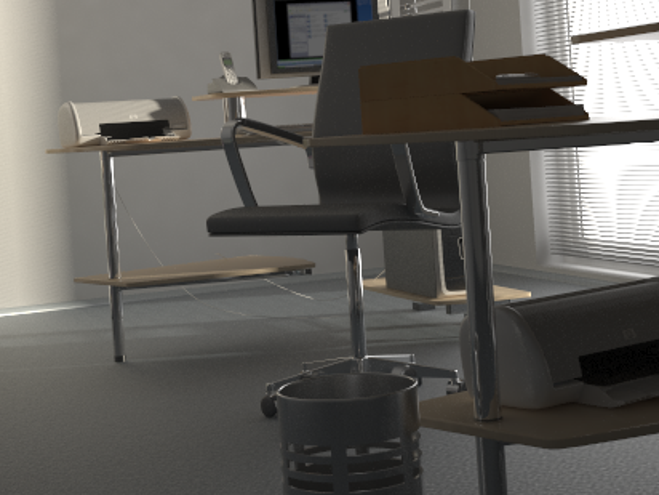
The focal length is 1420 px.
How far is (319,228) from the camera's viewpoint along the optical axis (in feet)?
11.5

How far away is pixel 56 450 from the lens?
3543mm

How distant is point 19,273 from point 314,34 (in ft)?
6.75

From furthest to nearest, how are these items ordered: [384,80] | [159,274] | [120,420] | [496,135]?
[159,274] > [120,420] > [384,80] > [496,135]

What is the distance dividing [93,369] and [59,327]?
116 cm

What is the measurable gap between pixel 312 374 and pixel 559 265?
9.20ft

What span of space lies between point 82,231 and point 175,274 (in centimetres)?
180

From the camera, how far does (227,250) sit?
22.2 ft

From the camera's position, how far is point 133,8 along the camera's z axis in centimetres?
654

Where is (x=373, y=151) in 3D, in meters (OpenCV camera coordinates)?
(0.12, -0.27, 3.97)

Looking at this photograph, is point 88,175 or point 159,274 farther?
point 88,175

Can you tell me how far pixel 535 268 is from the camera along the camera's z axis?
6463 millimetres

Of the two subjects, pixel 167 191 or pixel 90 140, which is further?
pixel 167 191

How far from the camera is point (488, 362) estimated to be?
220 cm

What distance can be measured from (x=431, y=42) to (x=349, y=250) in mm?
633

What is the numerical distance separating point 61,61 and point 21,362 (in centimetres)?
191

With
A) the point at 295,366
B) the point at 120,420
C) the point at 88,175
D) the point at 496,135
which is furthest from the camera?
the point at 88,175

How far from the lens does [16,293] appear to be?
643cm

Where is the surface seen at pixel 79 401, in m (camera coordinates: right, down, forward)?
(-0.73, 0.44, 4.18)

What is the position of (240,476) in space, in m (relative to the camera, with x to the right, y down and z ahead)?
(-0.19, 0.50, 3.15)

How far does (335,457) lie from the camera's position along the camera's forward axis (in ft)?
6.63

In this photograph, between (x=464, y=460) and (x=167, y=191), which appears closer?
(x=464, y=460)

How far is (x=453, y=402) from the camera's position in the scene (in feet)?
7.79
